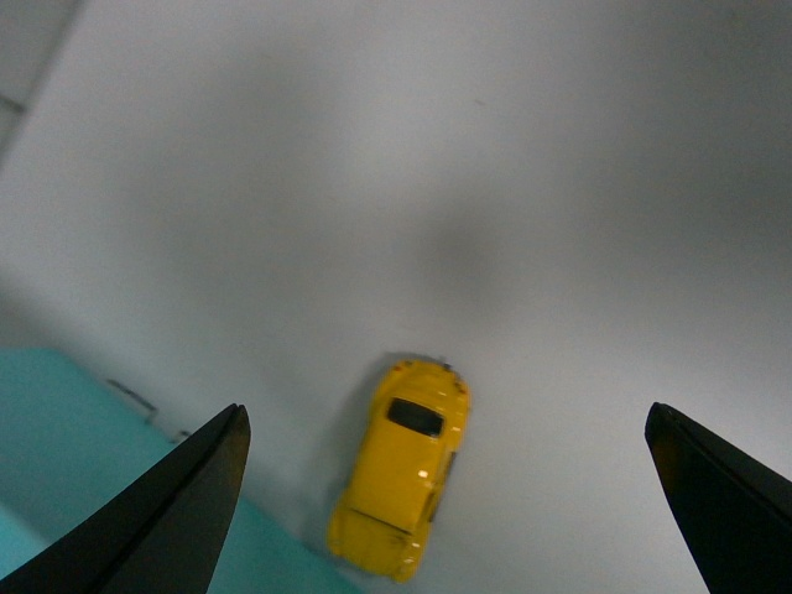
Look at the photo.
i need the depth for the white table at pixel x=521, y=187 Answer: 24 centimetres
i need the depth for the glossy yellow beetle toy Answer: 21 centimetres
Okay, and how long is the glossy yellow beetle toy? Answer: 10 centimetres
i wonder if the glossy yellow beetle toy is wider than 1.7 centimetres
(Y/N) Answer: Y
